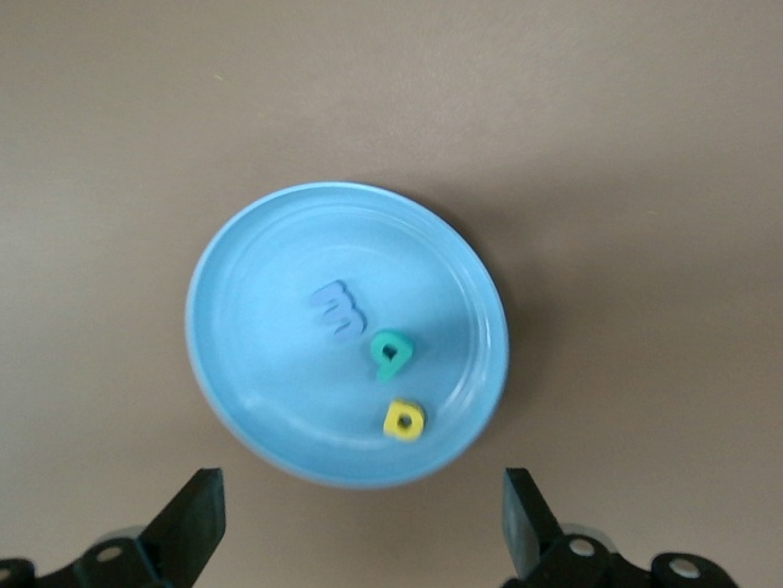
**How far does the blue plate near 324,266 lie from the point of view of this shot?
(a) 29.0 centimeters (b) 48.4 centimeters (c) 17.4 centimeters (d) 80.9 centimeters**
(a)

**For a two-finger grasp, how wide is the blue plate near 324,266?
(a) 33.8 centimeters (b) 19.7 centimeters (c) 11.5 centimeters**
(b)

